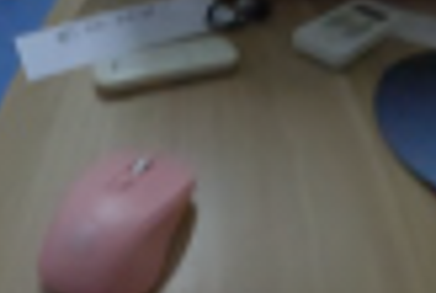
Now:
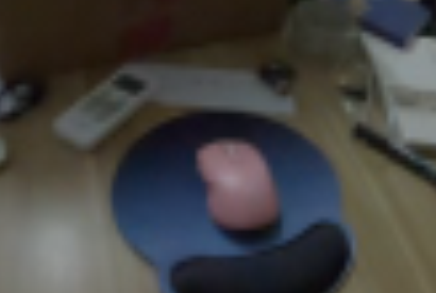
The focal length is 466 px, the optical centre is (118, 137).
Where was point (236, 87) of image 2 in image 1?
out of view
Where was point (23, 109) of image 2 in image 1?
[247, 21]
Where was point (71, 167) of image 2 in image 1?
[319, 82]
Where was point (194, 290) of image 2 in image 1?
out of view
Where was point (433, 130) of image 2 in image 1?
out of view
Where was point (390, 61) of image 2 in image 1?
out of view
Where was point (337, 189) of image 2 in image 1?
out of view
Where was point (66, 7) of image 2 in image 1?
out of view
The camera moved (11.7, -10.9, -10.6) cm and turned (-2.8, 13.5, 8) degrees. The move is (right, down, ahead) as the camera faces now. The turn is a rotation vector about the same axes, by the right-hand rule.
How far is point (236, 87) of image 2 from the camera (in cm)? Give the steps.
In image 1: out of view, so can't triangulate
Estimated depth ≈ 55.8 cm
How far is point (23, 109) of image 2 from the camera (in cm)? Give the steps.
In image 1: (247, 21)
Lens distortion: too large to triangulate
Estimated depth ≈ 54.5 cm
